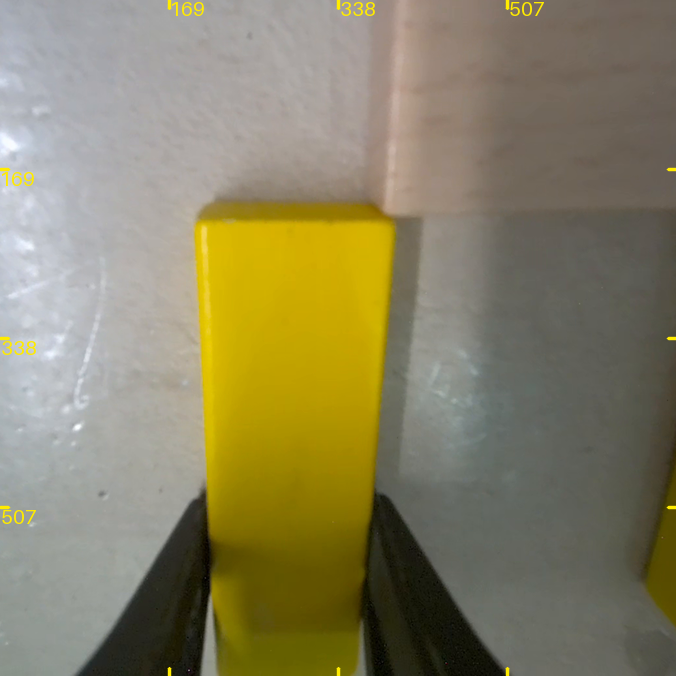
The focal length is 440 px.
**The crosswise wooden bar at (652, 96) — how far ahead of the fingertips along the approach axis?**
0.5 cm

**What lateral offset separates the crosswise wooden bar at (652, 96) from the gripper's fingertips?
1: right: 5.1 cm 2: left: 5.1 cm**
1

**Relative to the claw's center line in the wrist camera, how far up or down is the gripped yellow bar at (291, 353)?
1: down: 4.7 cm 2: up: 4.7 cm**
2

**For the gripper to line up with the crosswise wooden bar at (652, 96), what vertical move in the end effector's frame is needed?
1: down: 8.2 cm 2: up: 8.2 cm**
2

